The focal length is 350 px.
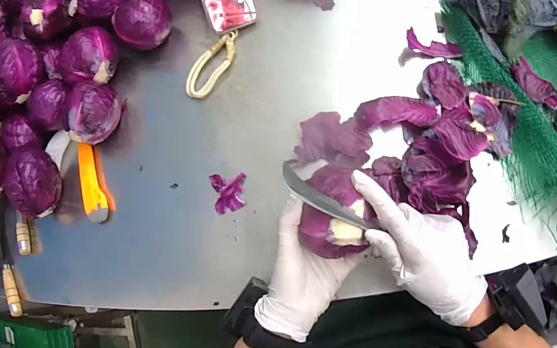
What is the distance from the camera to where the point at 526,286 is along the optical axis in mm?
246

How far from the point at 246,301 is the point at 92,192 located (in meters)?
0.30

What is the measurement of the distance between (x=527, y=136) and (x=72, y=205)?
68.7cm

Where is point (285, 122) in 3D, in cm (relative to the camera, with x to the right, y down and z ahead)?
(0.8, -6.9, 47.0)

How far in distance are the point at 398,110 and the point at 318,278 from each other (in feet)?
0.81

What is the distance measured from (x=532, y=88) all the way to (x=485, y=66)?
10.9cm

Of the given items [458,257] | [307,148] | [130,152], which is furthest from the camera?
[130,152]

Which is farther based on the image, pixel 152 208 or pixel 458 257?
pixel 152 208

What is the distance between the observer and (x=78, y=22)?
500 mm

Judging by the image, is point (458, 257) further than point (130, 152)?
No

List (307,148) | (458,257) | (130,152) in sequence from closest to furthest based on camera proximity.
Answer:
(458,257) < (307,148) < (130,152)

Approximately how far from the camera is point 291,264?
310 mm

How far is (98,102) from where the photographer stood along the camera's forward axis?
0.44m

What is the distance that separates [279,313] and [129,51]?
1.640 ft

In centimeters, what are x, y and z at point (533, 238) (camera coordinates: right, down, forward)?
(34.7, 9.0, 38.1)

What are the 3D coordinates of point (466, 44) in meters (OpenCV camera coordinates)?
(0.264, -0.186, 0.422)

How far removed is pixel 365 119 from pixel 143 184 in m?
0.33

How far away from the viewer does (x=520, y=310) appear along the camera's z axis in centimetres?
24.7

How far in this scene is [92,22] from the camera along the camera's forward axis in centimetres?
50.0

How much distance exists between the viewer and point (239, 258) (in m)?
0.44

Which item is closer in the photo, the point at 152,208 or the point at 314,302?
the point at 314,302

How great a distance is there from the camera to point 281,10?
524mm

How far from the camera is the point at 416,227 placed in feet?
0.91
